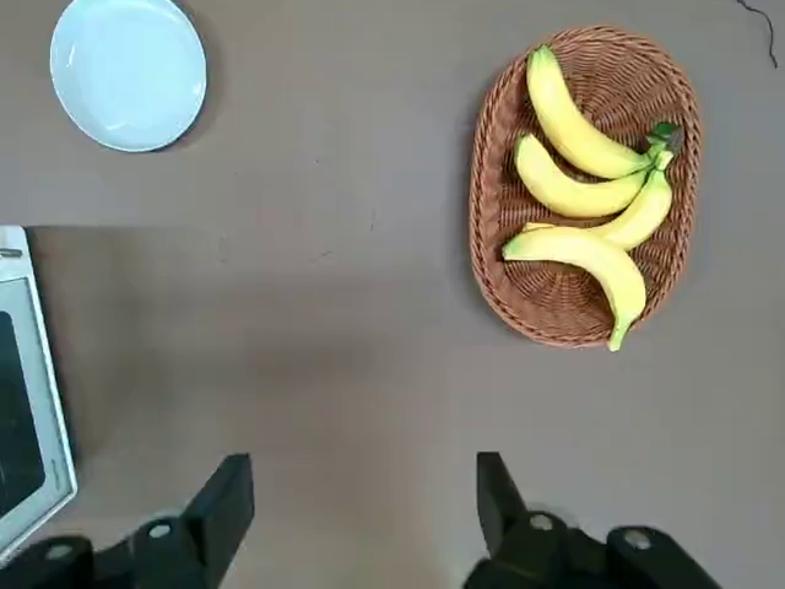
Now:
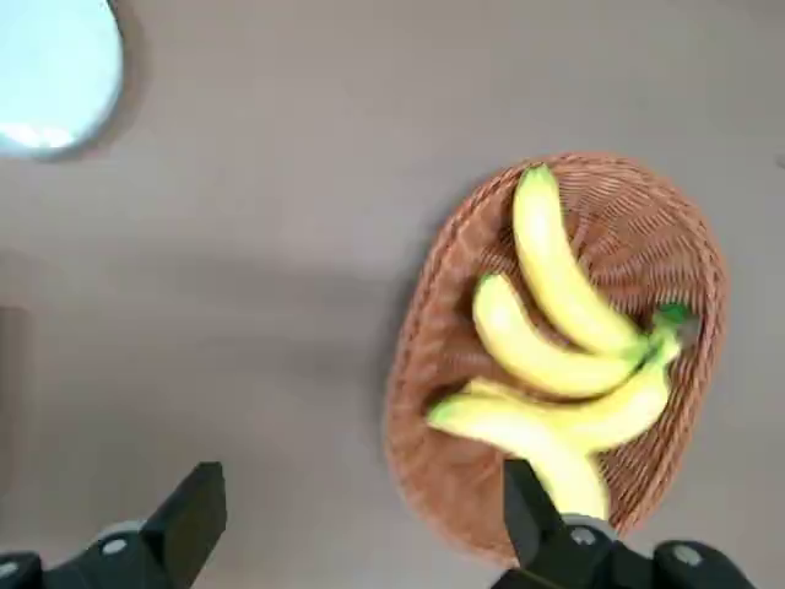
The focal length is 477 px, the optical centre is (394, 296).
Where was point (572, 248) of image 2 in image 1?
[577, 106]
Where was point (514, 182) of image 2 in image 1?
[524, 65]
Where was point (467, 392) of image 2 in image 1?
[526, 230]
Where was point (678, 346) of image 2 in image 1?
[671, 153]
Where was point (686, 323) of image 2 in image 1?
[672, 134]
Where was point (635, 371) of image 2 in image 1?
[644, 182]
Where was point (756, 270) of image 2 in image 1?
[720, 86]
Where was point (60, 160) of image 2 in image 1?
[178, 149]
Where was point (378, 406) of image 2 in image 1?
[460, 268]
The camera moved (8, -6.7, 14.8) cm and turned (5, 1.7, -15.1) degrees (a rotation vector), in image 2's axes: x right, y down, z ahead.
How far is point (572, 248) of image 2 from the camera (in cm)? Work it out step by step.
Match in image 1: (577, 106)
Lens distortion: small
Without the rotation = (577, 106) rotated by (-5, -1.7, 15.1) degrees = (593, 204)
Disparity in y = 204 - 248 = -44 px
Pixels from centre = 204 - 296 = -92 px
Depth = (focal length · move down - pixels from centre · move ahead) / disparity = (477 · (-6.7) - (-92) · 14.8) / (-44) = (-3195.9 - (-1361.6)) / (-44) = -1834.3 / (-44) = 41.7 cm
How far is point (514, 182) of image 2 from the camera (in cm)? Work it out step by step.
Match in image 1: (524, 65)
Lens distortion: small
Without the rotation = (524, 65) rotated by (-5, -1.7, 15.1) degrees = (553, 153)
Disparity in x = 553 - 514 = 39 px
Pixels from centre = 553 - 394 = 159 px
Depth = (focal length · move right - pixels from centre · move ahead) / disparity = (477 · 8 - 159 · 14.8) / 39 = (3816 - 2353.2) / 39 = 1462.8 / 39 = 37.5 cm
